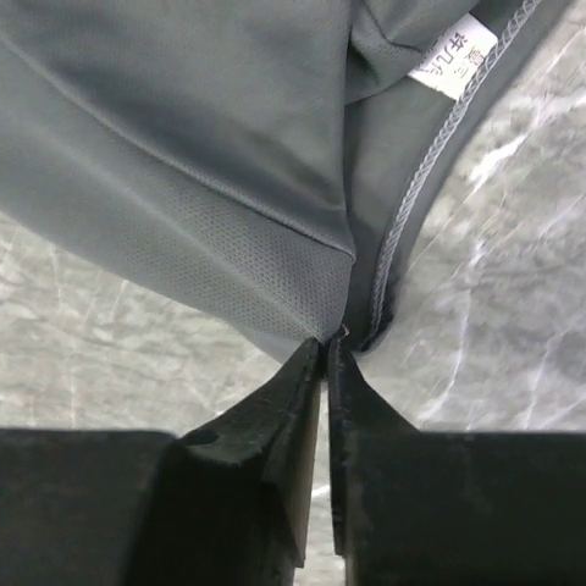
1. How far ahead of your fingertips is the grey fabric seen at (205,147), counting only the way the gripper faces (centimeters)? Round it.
5 centimeters.
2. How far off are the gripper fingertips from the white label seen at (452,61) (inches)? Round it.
4 inches.
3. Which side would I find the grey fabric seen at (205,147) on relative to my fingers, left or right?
Left.
